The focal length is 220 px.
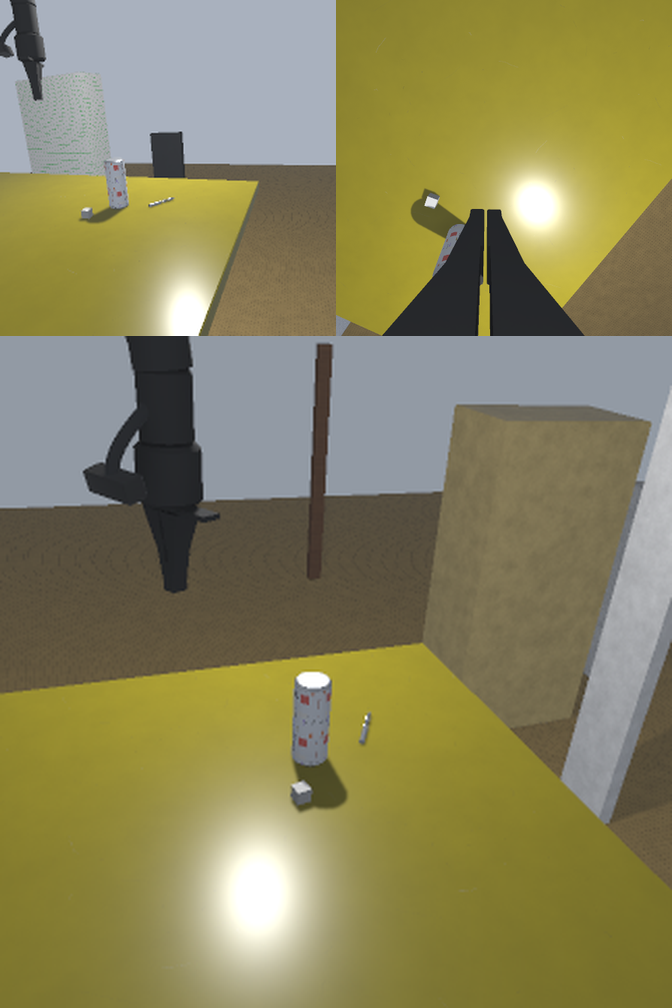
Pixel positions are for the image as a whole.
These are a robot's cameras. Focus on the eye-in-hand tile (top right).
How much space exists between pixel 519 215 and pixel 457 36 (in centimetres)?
35.6

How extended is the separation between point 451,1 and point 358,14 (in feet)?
0.516

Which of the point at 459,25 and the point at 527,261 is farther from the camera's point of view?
the point at 527,261

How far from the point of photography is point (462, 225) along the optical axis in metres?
0.444

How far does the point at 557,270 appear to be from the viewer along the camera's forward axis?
49.2 cm

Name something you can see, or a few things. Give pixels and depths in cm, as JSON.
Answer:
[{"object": "block", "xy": [431, 201], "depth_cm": 41.5}]

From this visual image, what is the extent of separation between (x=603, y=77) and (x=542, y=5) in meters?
0.160

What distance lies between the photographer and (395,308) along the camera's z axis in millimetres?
491

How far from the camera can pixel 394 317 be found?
0.497m

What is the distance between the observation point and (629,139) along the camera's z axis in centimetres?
43.3

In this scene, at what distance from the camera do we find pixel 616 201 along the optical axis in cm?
46.1

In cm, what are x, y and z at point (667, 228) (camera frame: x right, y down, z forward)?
(109.4, 41.2, 152.8)

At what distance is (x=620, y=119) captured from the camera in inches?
16.67

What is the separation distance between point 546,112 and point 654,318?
2.076 metres

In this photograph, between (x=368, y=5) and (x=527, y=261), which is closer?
(x=368, y=5)

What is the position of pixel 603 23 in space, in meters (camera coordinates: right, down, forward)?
(0.169, -0.245, 0.385)

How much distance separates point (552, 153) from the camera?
43.0 cm
